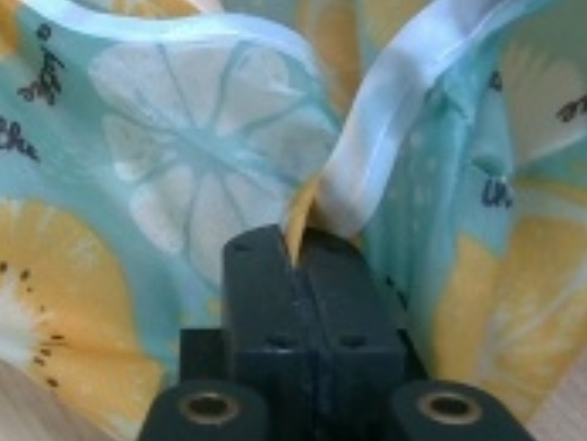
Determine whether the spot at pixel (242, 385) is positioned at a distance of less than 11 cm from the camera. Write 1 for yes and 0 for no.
1
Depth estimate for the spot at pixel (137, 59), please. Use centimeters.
11.5 cm
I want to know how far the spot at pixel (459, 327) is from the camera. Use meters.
0.093 m
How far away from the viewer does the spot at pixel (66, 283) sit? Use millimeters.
101 mm
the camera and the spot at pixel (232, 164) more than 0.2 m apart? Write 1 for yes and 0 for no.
0
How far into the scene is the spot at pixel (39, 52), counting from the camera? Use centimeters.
12.2 cm
